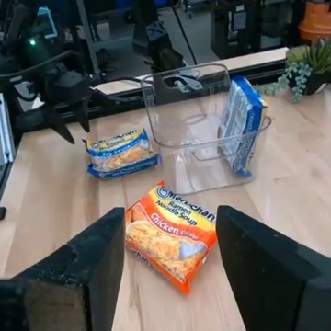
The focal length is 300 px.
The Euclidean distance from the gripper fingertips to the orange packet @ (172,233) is 0.286 metres.
